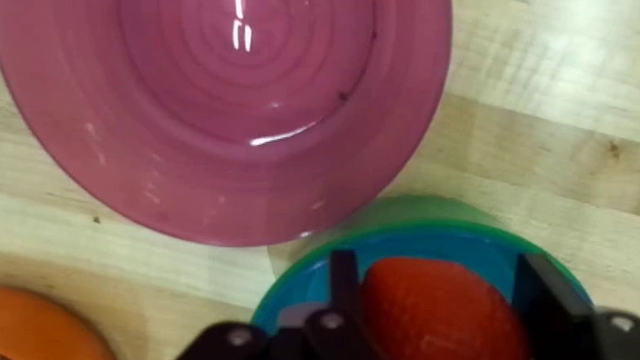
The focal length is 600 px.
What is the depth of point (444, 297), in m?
0.14
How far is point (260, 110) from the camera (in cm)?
20.7
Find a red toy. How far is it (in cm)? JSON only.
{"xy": [442, 331], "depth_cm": 13.6}
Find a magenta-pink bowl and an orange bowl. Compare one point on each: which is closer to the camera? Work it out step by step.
Magenta-pink bowl: at (219, 177), depth ≈ 20.1 cm
Orange bowl: at (1, 314), depth ≈ 22.5 cm
Comparison: 20.1 < 22.5
Closer to the camera: magenta-pink bowl
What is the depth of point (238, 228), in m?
0.18
